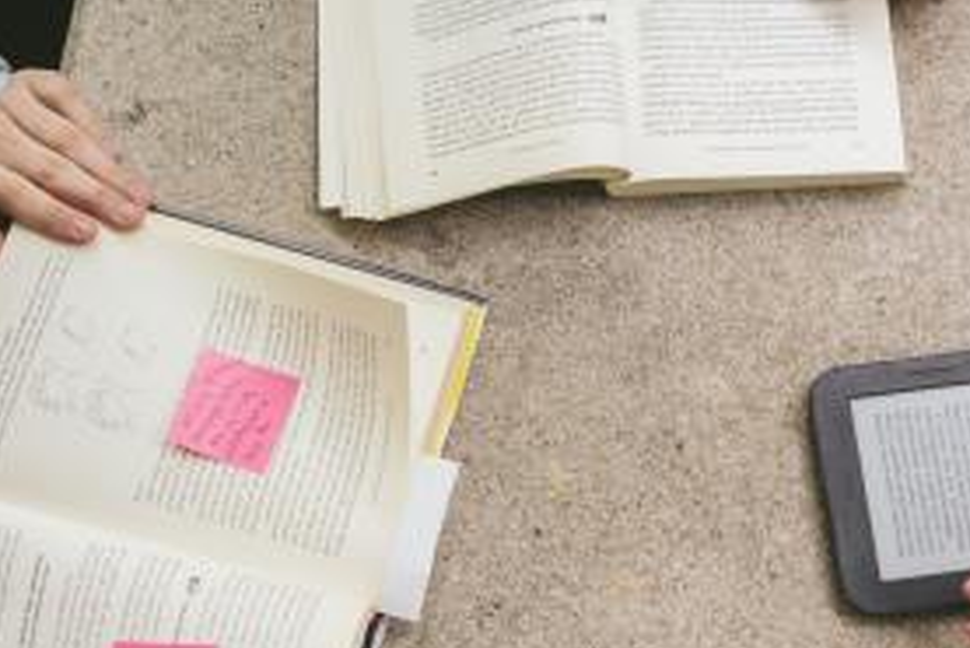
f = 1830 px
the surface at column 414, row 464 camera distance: 35.9 inches
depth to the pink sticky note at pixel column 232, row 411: 35.2 inches
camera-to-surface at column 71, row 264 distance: 35.8 inches
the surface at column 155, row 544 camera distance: 34.5 inches
